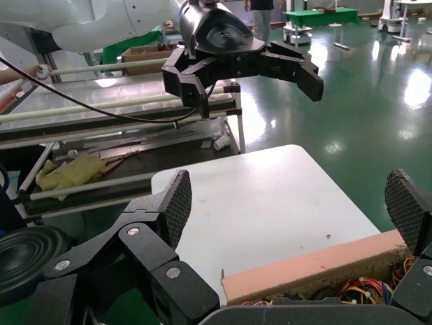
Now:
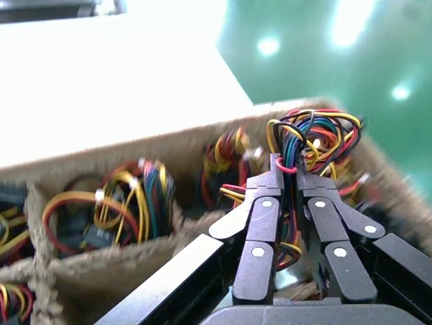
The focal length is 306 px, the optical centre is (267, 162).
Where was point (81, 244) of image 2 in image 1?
out of view
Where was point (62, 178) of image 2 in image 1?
[313, 289]
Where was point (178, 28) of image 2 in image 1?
[296, 159]
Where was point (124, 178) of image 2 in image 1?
[357, 290]
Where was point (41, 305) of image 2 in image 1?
out of view
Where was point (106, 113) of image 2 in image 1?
[260, 232]
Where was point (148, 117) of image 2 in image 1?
[292, 234]
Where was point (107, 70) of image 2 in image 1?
[253, 197]
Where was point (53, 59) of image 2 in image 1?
[215, 191]
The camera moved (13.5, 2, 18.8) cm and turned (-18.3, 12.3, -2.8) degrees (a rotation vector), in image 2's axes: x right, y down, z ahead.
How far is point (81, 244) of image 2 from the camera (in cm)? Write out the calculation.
Same point in image 1: out of view, so can't triangulate
Depth by eye ~ 24.1 cm
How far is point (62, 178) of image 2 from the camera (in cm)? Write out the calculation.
Same point in image 1: (313, 289)
Lens distortion: small
Without the rotation = (313, 289) rotated by (18.3, -12.3, 2.8) degrees = (242, 184)
Disparity in x = 242 - 62 = 180 px
Pixels from centre = 242 - 267 = -25 px
Depth = (focal length * move right - pixels from centre * move ahead) / disparity = (306 * 13.5 - (-25) * 18.8) / 180 = (4131 - (-470)) / 180 = 4601 / 180 = 25.6 cm
